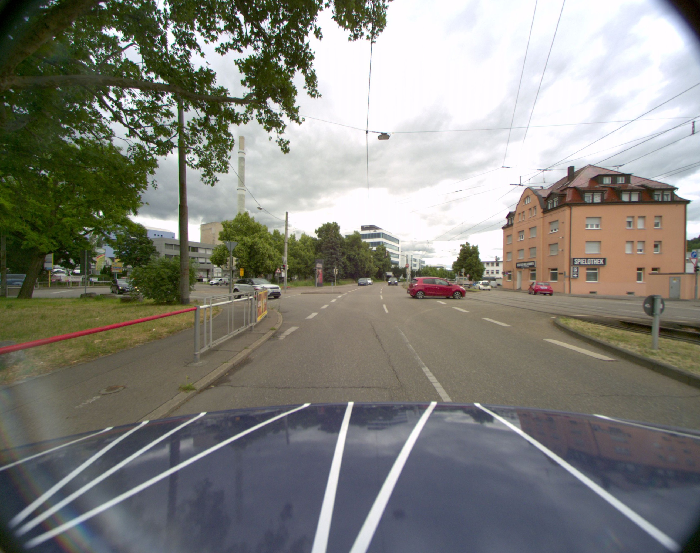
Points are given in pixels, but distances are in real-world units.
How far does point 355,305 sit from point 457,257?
69.4 metres

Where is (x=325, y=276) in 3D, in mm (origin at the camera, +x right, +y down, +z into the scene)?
(-5312, -590, 49672)

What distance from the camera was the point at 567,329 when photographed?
23.1ft

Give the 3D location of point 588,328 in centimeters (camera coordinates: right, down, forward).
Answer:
(703, 145, 729)

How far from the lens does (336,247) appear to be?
49.8 metres

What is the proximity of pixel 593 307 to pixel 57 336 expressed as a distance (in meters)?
23.5

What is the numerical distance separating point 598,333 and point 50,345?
13.3m

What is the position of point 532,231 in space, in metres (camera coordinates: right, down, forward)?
(28.78, -7.64, 39.14)

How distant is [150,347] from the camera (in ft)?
18.1

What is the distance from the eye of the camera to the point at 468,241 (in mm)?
75387

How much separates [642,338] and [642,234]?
39187 millimetres

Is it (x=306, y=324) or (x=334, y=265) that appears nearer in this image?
(x=306, y=324)

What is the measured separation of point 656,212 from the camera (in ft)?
103

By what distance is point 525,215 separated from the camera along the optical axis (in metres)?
41.0

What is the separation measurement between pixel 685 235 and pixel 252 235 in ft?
205

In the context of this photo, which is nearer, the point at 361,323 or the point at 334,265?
the point at 361,323

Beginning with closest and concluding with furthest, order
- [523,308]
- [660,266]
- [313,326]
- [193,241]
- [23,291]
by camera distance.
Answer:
[313,326], [523,308], [23,291], [660,266], [193,241]

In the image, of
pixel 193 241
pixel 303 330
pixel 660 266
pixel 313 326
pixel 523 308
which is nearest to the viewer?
pixel 303 330

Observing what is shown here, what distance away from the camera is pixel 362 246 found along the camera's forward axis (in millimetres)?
65184

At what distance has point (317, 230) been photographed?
6045 cm

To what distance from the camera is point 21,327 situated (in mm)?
7868

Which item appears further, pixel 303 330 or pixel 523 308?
pixel 523 308

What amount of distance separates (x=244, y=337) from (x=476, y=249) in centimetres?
7859
